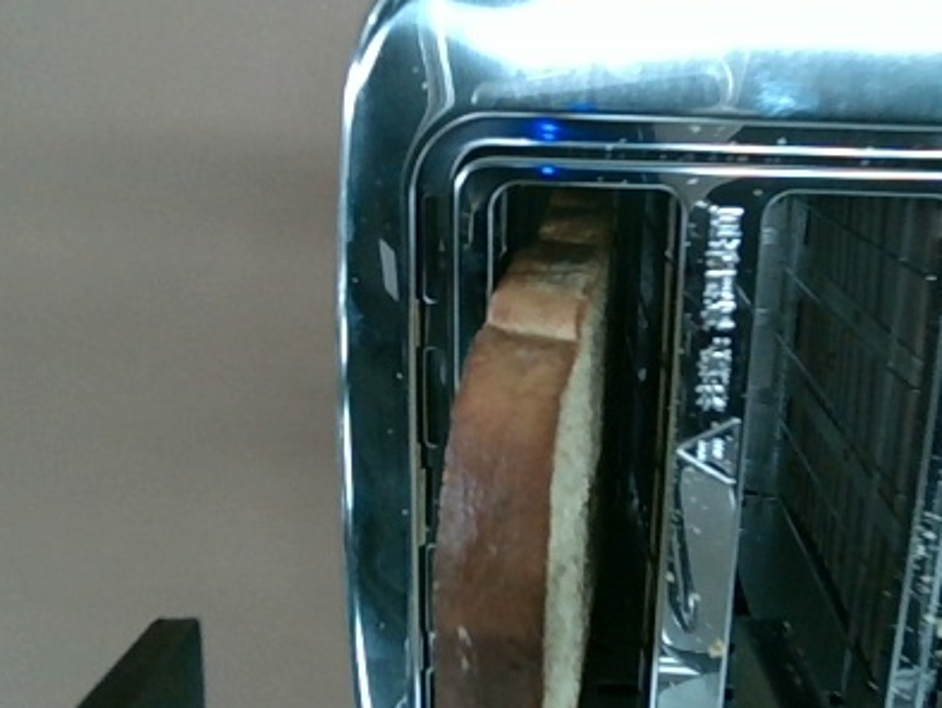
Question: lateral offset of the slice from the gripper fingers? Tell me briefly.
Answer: 1.0 cm right or so.

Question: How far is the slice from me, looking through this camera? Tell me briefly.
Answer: Roughly 14.7 cm.

